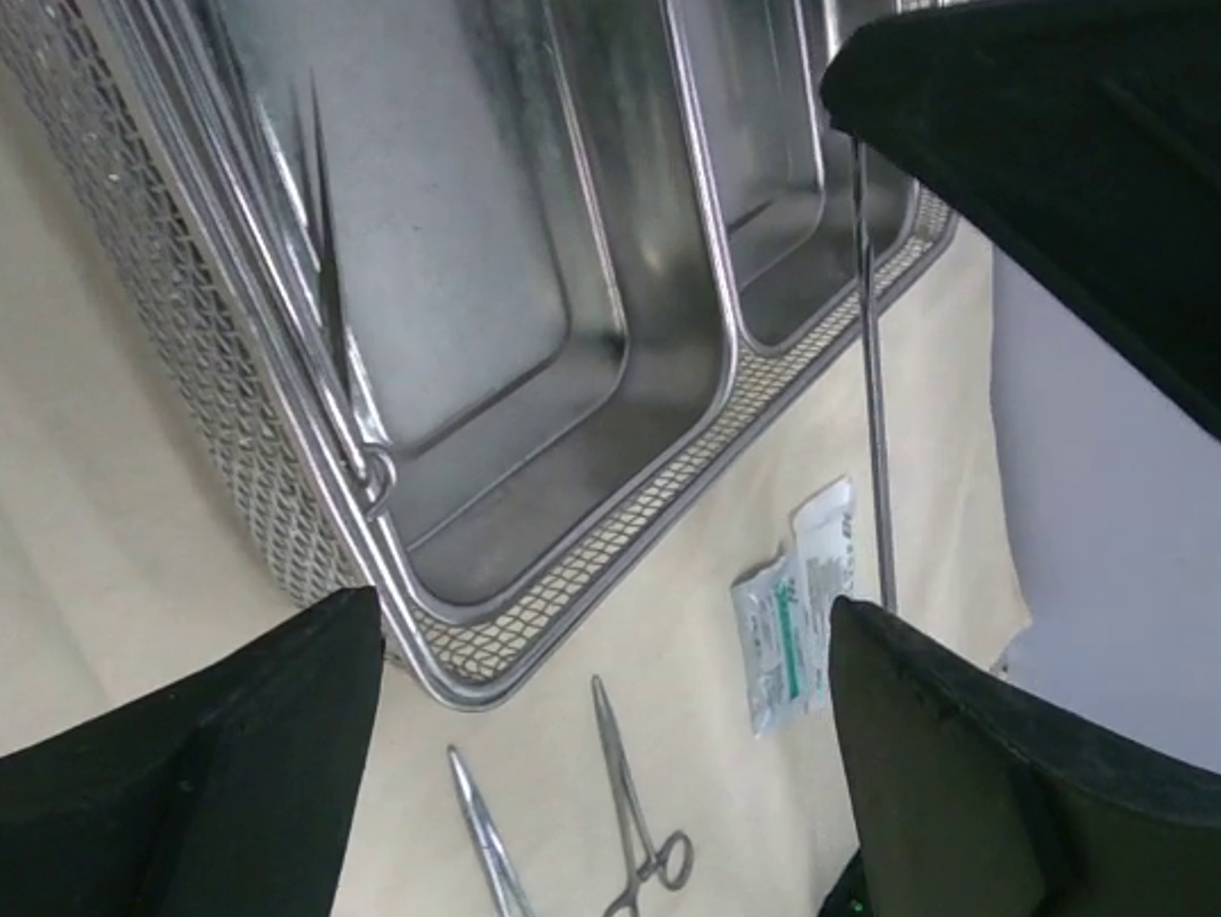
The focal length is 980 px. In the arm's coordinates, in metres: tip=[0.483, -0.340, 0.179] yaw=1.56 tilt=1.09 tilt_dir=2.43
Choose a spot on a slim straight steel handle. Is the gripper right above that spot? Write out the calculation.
Slim straight steel handle: at (872, 391)
Going straight down, the gripper lands at: (145, 514)
Offset right in the picture ~ 0.390 m
Offset up in the picture ~ 0.022 m
Picture right, in the arm's axes = (cos(yaw), sin(yaw)) = (cos(1.56), sin(1.56)) = (0.011, 1.000)
Picture up, in the arm's axes = (-sin(yaw), cos(yaw)) = (-1.000, 0.011)
Move = offset right * picture right + offset up * picture up = 0.390 * (0.011, 1.000) + 0.022 * (-1.000, 0.011) = (-0.018, 0.390) m
Goal = tip + move = (0.483, -0.340) + (-0.018, 0.390) = (0.465, 0.050) m
Length of the move = sqrt((-0.018)**2 + 0.390**2) = 0.390 m
Lined up (within 0.02 m)? 0.390 >= 0.02, so no
